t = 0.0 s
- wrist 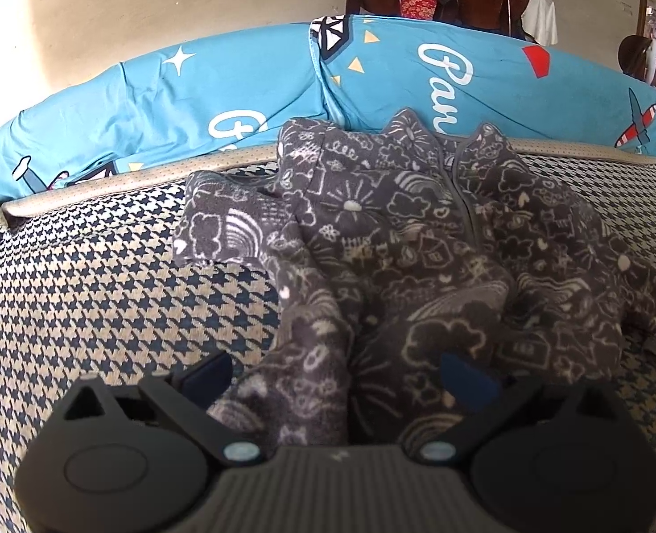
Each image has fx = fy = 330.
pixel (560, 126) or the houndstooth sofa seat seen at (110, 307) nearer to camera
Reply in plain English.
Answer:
The houndstooth sofa seat seen at (110, 307) sits closer.
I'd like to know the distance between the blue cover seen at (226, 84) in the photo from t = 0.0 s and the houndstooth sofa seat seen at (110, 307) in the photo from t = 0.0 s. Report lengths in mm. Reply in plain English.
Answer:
Just about 299mm.
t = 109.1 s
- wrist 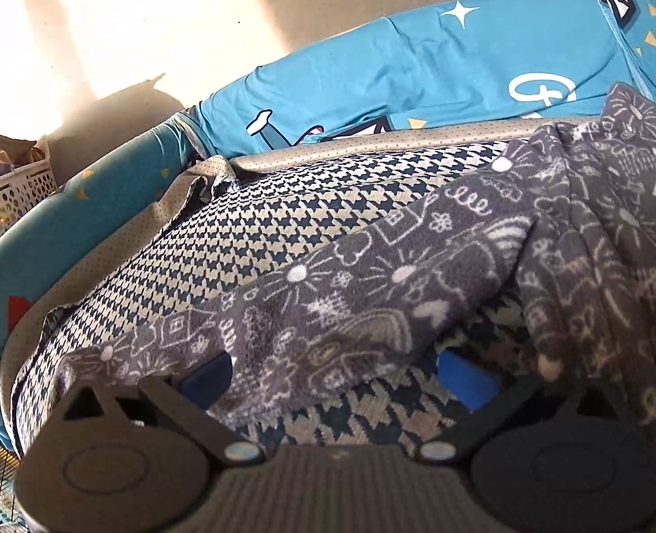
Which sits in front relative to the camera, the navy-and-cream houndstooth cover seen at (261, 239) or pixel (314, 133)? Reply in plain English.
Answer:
The closer one is the navy-and-cream houndstooth cover seen at (261, 239).
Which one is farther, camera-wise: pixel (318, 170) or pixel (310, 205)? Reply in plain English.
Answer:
Farther: pixel (318, 170)
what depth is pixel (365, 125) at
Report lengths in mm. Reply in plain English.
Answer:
Close to 381mm.
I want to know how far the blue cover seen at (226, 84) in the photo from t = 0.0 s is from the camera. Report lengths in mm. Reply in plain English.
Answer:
Maybe 367mm.
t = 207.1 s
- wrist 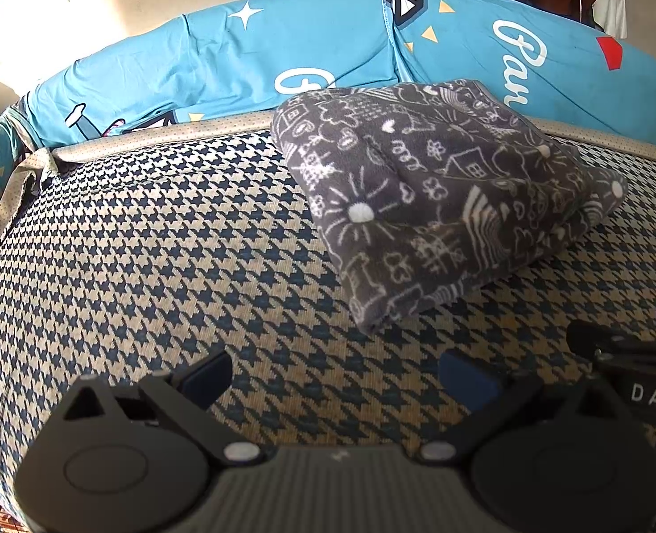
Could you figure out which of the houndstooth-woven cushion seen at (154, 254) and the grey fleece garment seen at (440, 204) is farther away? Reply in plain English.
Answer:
The houndstooth-woven cushion.
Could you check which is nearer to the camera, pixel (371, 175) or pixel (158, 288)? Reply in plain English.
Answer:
The nearer one is pixel (371, 175).
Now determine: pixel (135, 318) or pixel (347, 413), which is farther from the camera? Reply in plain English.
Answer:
Pixel (135, 318) is the more distant one.
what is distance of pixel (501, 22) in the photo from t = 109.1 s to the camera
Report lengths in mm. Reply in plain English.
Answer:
Its depth is about 253mm.
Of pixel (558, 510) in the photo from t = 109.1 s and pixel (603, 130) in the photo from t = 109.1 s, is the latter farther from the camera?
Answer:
Yes.
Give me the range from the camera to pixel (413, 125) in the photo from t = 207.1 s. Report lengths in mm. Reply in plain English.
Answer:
Looks like 234mm.
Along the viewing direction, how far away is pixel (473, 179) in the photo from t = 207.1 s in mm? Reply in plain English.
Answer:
Depth: 214mm.
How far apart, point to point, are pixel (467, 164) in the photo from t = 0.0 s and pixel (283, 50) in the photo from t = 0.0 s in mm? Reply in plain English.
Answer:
266mm
